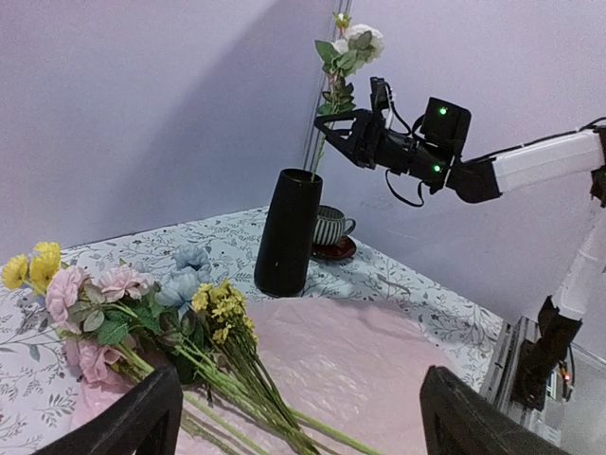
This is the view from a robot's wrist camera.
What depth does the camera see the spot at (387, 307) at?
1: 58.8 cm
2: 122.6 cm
1
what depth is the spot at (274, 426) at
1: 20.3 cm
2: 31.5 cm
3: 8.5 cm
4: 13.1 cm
2
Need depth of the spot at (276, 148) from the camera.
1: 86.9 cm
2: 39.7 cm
1
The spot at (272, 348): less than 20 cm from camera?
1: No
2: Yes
1
